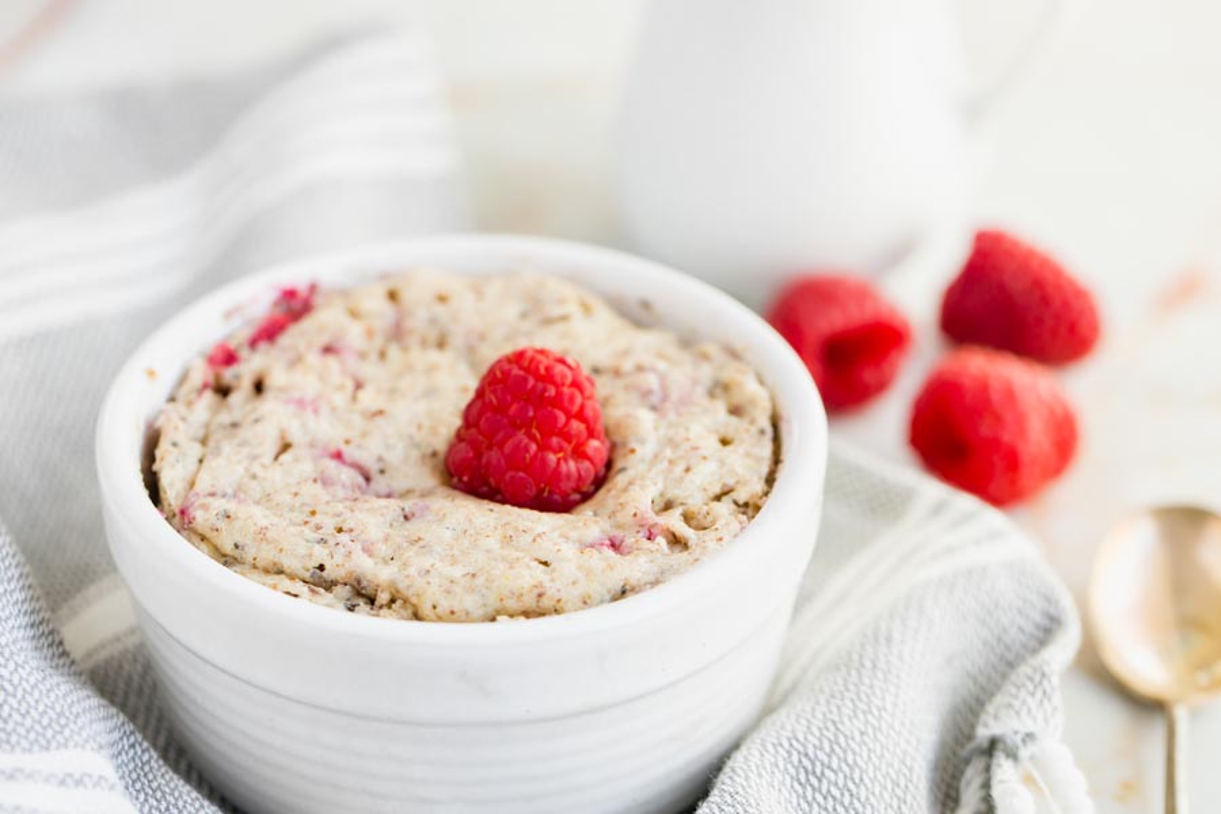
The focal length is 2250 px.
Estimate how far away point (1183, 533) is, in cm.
35.8
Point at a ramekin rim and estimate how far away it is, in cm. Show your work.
Pixel: (524, 630)
Opposite edges: (101, 467), (822, 451)
Size in pixels = √((822 - 101)² + (467 - 451)²) = 721 px
True size ≈ 9.4 cm
Depth = focal length × true size / size in pixels = 2250 × 9.4 / 721 = 29.3 cm
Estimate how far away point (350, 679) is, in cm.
27.6
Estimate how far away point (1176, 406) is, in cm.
40.8
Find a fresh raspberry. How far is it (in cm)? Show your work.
Pixel: (531, 434)
Opposite edges: (501, 502), (566, 357)
Size in pixels = √((566 - 501)² + (502 - 357)²) = 159 px
True size ≈ 2.1 cm
Depth = focal length × true size / size in pixels = 2250 × 2.1 / 159 = 29.7 cm
